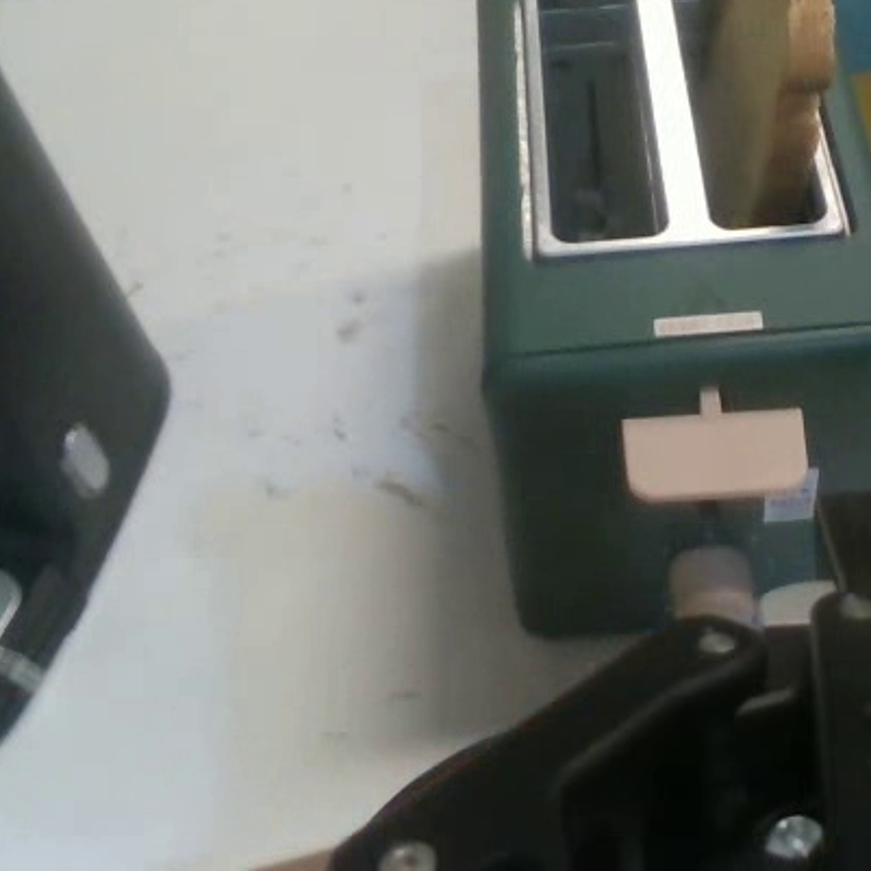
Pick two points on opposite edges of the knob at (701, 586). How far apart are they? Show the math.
True size ~ 2.7 cm
Edge pixels: (670, 586), (752, 586)
Apparent size = 752 - 670 = 82 px
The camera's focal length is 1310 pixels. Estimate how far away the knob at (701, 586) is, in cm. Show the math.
Distance = focal length * true size / apparent size = 1310 * 2.7 / 82 = 43.1 cm
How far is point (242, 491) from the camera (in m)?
0.52
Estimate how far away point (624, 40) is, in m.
0.48
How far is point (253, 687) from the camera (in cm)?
46.4
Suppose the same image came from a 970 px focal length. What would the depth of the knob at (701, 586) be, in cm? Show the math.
Distance = focal length * true size / apparent size = 970 * 2.7 / 82 = 31.9 cm
